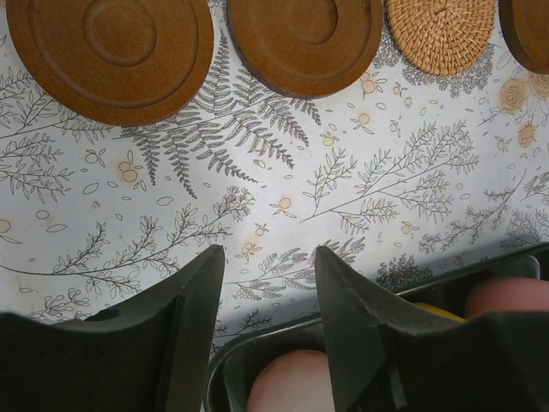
Input: If I drew a straight line from point x=20, y=131 to point x=179, y=66, how long would it be, in inches?
Output: 4.0 in
Input: please estimate depth for point x=69, y=263
[inches]
Output: 8.2 in
Input: Tell me the distance between point x=261, y=360 and point x=69, y=263. [inches]
Output: 5.9 in
Input: In terms of distance to the camera, which is greater: point x=261, y=360 or point x=179, y=66?
Output: point x=261, y=360
